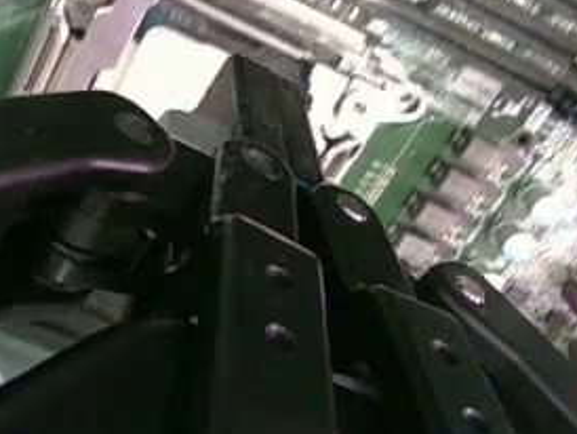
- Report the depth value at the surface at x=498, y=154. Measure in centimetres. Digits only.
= 21.8
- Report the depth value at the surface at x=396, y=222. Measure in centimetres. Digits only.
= 23.1
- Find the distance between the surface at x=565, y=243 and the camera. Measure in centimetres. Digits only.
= 24.0
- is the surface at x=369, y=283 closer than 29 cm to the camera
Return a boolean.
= true
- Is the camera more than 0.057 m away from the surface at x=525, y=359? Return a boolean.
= true
